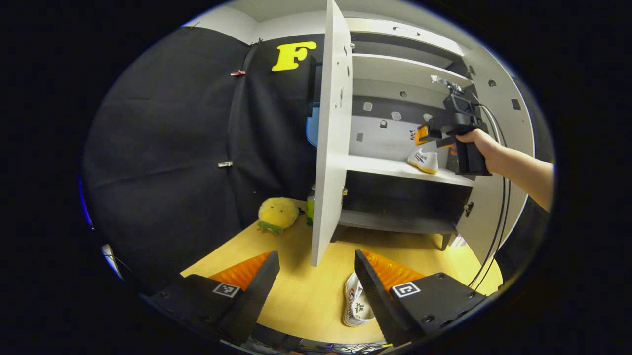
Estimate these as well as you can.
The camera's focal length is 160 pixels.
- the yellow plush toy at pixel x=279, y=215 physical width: 15.3 centimetres
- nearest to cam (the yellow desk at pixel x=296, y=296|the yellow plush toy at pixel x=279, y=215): the yellow desk
